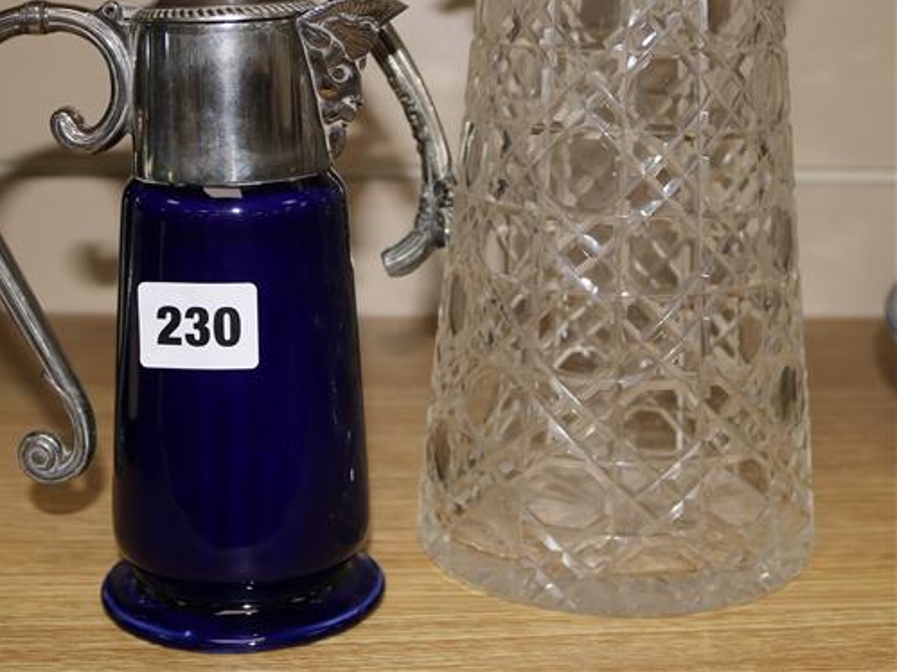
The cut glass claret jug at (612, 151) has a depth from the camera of 0.77 meters.
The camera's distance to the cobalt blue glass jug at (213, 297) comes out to 0.67 meters.
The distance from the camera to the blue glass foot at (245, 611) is 0.69 meters.
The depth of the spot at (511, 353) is 0.73 meters.
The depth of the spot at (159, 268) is 0.68 meters.
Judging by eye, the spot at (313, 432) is 0.69 meters from the camera.
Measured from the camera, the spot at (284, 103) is 0.67 meters away.
